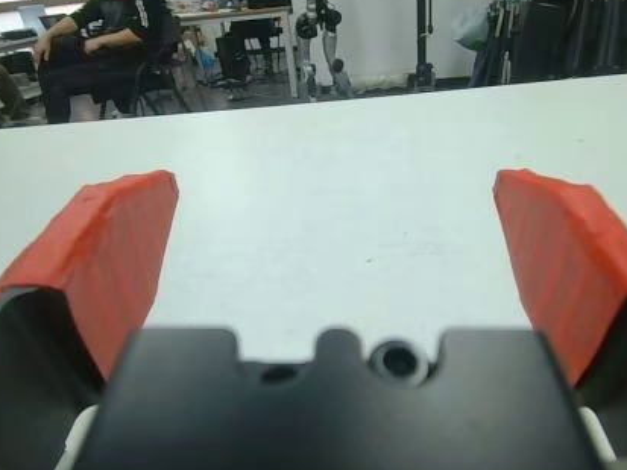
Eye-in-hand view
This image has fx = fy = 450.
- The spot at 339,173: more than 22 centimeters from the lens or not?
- yes
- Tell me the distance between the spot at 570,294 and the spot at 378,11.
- about 317.3 centimeters
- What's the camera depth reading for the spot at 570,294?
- about 8.6 centimeters
